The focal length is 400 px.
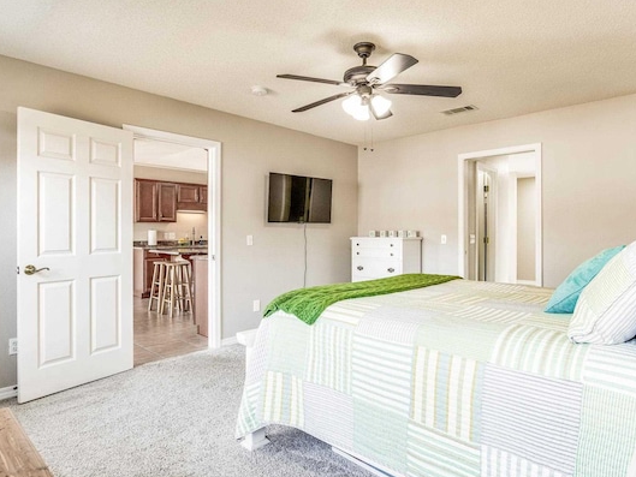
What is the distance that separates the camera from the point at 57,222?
3004 mm

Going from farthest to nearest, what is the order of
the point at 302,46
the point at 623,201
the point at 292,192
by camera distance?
the point at 292,192 → the point at 623,201 → the point at 302,46

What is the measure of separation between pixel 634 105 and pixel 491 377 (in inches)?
140

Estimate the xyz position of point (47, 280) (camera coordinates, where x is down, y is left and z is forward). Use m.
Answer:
(0.31, 1.95, 2.95)

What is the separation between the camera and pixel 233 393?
291cm

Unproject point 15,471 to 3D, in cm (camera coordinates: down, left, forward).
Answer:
(63, 81, 110)

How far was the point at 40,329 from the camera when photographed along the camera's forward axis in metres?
2.91

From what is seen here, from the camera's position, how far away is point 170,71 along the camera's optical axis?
318 centimetres

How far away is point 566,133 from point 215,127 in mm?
3548

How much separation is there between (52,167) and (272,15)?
194cm

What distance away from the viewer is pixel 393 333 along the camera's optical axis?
5.44ft

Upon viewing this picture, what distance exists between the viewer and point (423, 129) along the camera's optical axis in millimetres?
4790

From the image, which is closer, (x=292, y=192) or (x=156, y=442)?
(x=156, y=442)

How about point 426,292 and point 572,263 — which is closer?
point 426,292

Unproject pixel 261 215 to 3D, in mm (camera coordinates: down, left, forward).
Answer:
(-258, 635, 4554)

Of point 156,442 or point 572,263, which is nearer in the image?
point 156,442

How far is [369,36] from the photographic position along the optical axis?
257cm

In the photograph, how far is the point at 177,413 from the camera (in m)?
2.59

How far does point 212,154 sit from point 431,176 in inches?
104

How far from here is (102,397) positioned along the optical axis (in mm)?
2878

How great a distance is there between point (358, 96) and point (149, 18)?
135 centimetres

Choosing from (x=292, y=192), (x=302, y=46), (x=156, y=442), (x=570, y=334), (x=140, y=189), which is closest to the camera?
(x=570, y=334)

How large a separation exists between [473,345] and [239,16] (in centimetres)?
221
